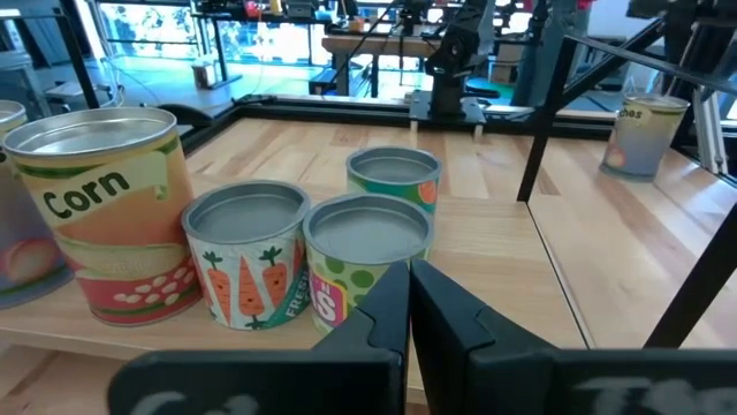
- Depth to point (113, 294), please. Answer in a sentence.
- From the look of it, point (113, 294) is 0.190 m from the camera.
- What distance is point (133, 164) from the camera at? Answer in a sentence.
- From the look of it, point (133, 164) is 0.166 m from the camera.
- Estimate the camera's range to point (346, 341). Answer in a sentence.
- Along the camera's viewing axis, point (346, 341) is 0.061 m out.
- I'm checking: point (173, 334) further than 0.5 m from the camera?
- no
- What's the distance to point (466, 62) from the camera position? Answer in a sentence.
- The distance from the camera to point (466, 62) is 0.574 m.
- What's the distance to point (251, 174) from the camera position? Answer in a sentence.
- The camera sees point (251, 174) at a depth of 0.464 m.
